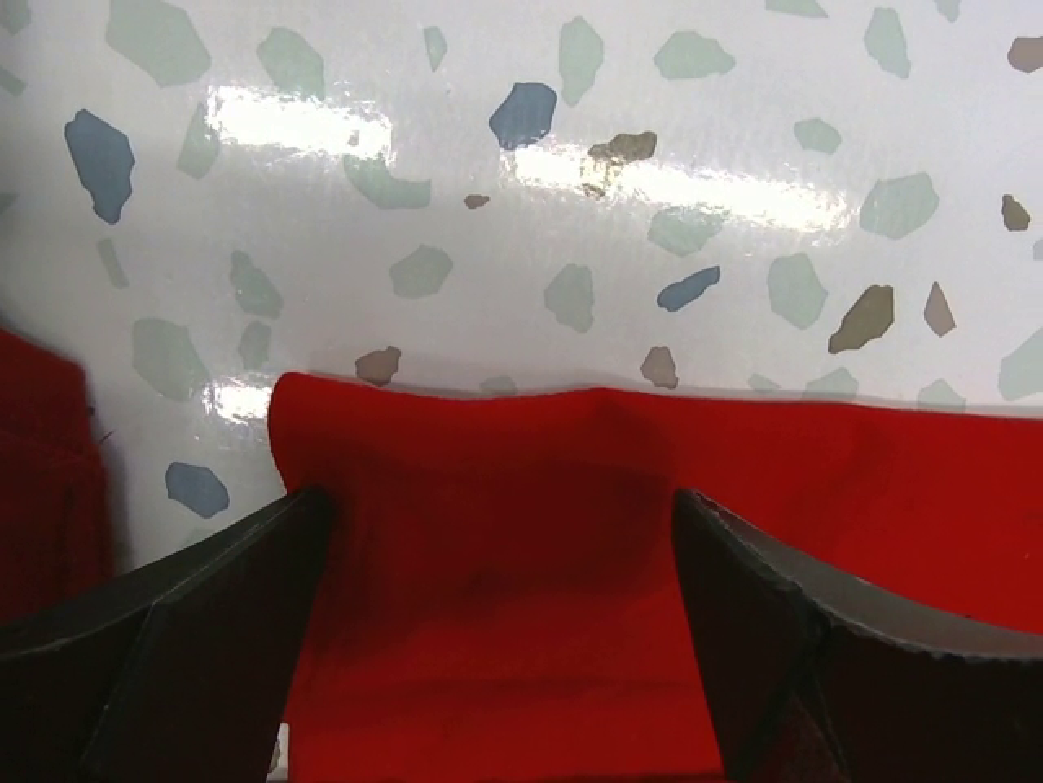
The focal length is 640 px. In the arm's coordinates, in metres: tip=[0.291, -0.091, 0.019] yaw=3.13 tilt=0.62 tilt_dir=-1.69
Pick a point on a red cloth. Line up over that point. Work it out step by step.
Red cloth: at (522, 539)
Where the gripper would land: (495, 491)
Offset right in the picture ≈ 0.006 m
Offset up in the picture ≈ -0.014 m
Picture right, in the arm's axes = (cos(yaw), sin(yaw)) = (cos(3.13), sin(3.13)) = (-1.000, 0.012)
Picture up, in the arm's axes = (-sin(yaw), cos(yaw)) = (-0.012, -1.000)
Move = offset right × picture right + offset up × picture up = 0.006 × (-1.000, 0.012) + (-0.014) × (-0.012, -1.000) = (-0.006, 0.014) m
Target = tip + move = (0.291, -0.091) + (-0.006, 0.014) = (0.285, -0.077) m
Length of the move = √((-0.006)² + 0.014²) = 0.015 m
Already lined up (within 0.02 m)? 0.015 < 0.02, so yes
